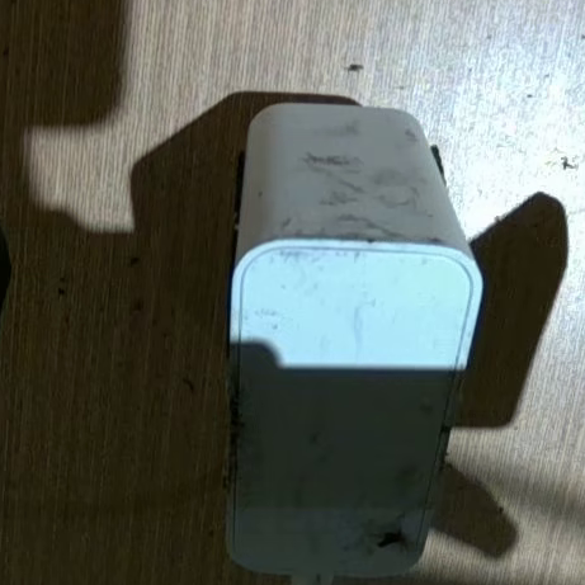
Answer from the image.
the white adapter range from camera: 3.6 inches
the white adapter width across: 1.1 inches
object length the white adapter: 2.6 inches
